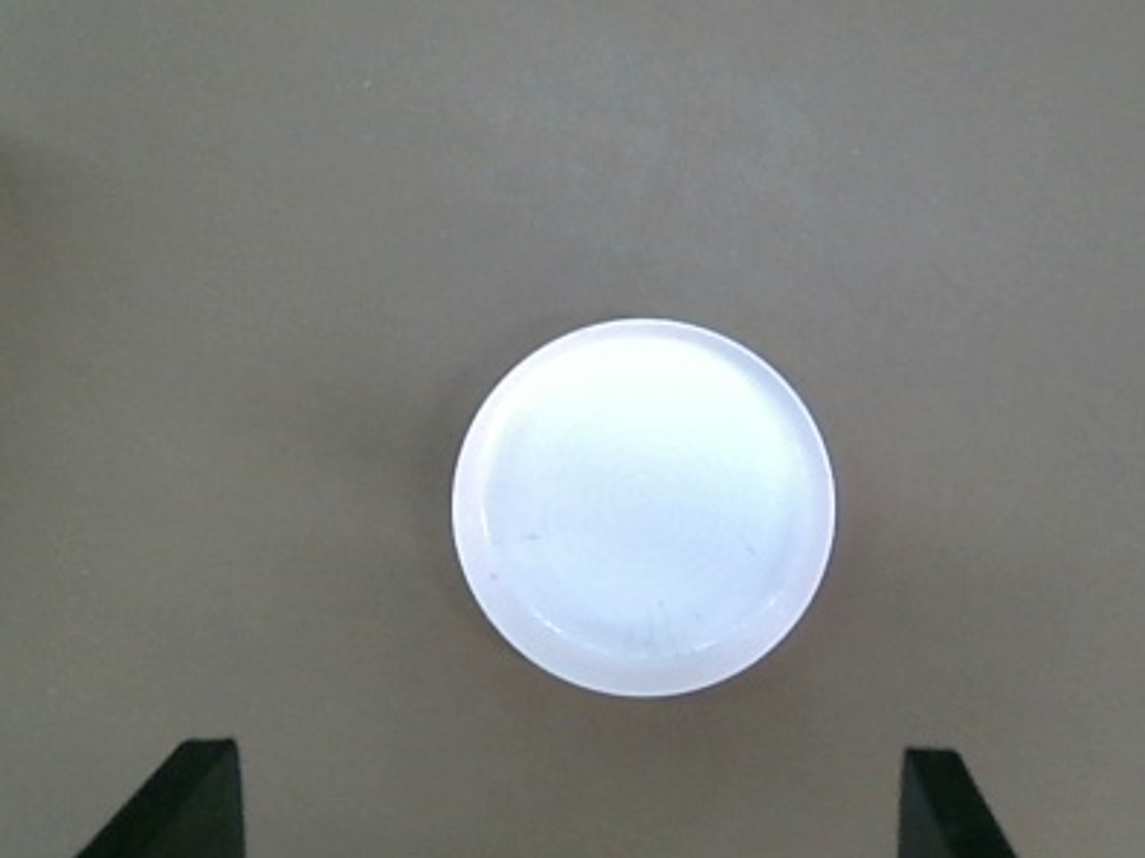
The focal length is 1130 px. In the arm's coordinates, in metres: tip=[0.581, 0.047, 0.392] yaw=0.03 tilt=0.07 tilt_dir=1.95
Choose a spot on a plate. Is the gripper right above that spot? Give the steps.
Plate: at (644, 494)
Going straight down, the gripper lands at: (647, 450)
Error right in the image ≈ -0.002 m
Error up in the image ≈ -0.022 m
Image right, in the arm's axes = (cos(yaw), sin(yaw)) = (cos(0.03), sin(0.03)) = (1.000, 0.030)
Image up, in the arm's axes = (-sin(yaw), cos(yaw)) = (-0.030, 1.000)
Move = error right × image right + error up × image up = -0.002 × (1.000, 0.030) + (-0.022) × (-0.030, 1.000) = (-0.001, -0.022) m
Target = tip + move = (0.581, 0.047) + (-0.001, -0.022) = (0.580, 0.025) m
Distance to move = √((-0.001)² + (-0.022)²) = 0.022 m
Lined up (within 0.02 m)? 0.022 ≥ 0.02, so no
